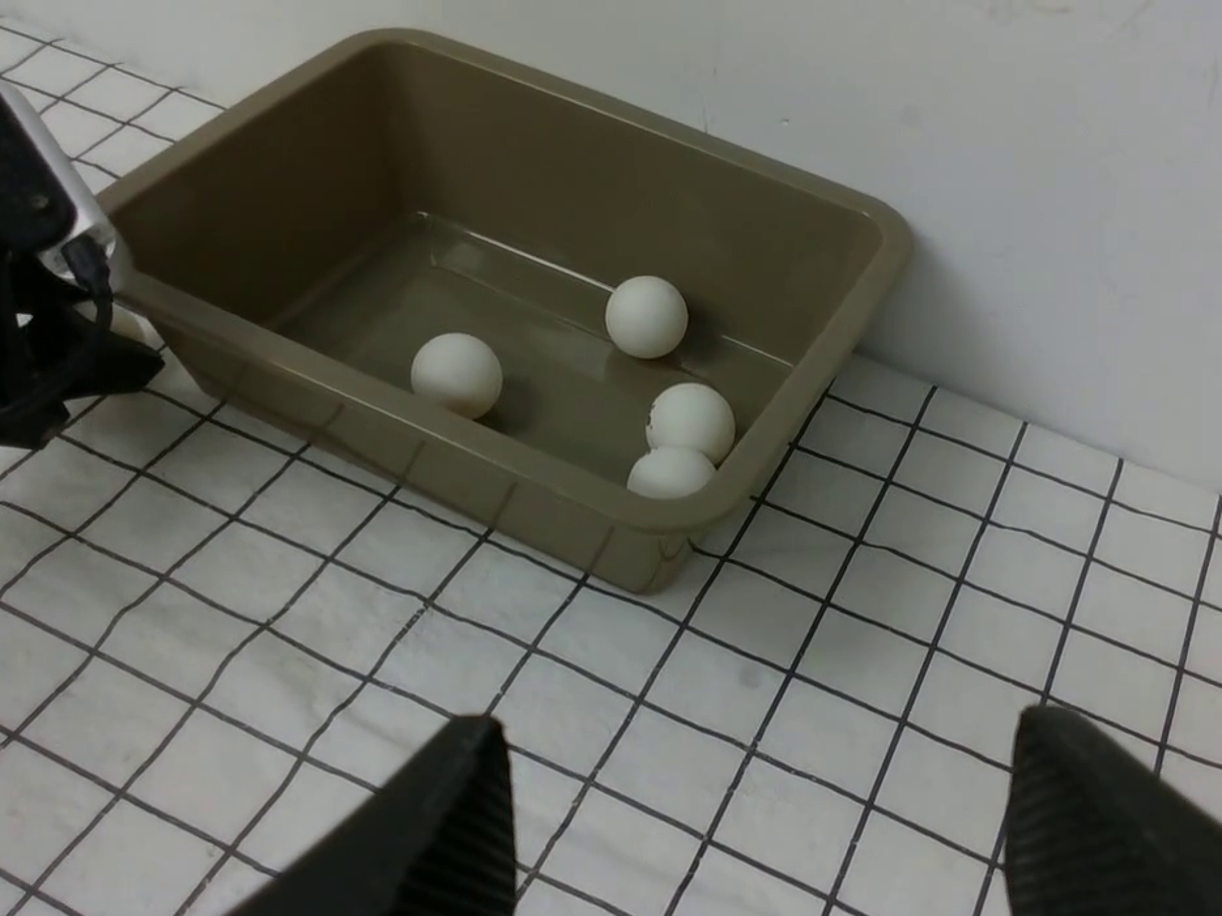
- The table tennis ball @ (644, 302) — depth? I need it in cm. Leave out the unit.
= 57
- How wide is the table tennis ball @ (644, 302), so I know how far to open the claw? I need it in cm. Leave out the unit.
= 4
